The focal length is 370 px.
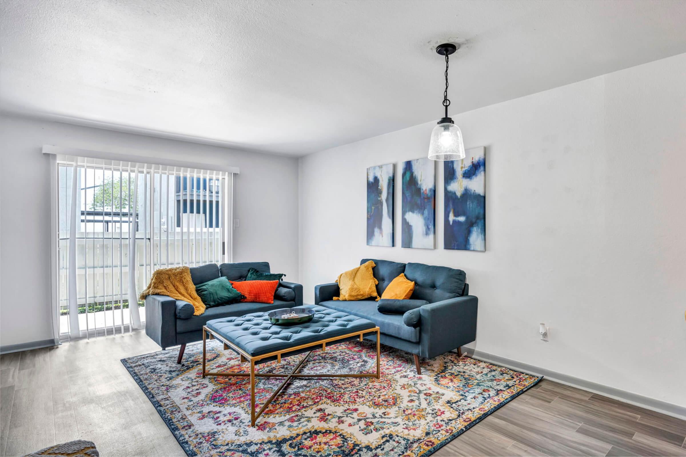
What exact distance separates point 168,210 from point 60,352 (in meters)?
1.96

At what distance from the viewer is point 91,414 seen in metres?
2.56

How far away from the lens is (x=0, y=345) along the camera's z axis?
3811 millimetres

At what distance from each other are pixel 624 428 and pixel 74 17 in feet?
13.6

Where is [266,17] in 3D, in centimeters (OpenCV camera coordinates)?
(-44, -120, 210)

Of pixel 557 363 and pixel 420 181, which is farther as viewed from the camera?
pixel 420 181

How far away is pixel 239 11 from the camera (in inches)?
80.4

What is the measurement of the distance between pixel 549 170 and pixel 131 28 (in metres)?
3.27

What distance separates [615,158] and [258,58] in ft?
9.06

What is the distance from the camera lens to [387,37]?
2.31 metres

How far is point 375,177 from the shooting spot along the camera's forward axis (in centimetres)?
475

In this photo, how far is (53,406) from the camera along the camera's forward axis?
105 inches

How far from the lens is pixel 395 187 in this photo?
4.53 meters

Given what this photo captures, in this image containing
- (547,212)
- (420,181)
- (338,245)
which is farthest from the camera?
(338,245)

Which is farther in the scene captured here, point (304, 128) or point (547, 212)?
point (304, 128)

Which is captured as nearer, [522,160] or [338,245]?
[522,160]

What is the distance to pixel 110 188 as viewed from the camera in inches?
176

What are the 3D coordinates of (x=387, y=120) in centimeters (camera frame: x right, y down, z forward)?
(49, -120, 408)

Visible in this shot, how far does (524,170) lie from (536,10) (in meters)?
1.58

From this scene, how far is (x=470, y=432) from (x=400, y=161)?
3018 mm

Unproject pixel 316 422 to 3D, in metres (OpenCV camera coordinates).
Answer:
(-0.17, 1.26, 2.40)

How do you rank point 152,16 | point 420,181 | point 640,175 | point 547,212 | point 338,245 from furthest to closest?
point 338,245, point 420,181, point 547,212, point 640,175, point 152,16

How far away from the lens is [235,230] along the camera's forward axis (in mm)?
5508
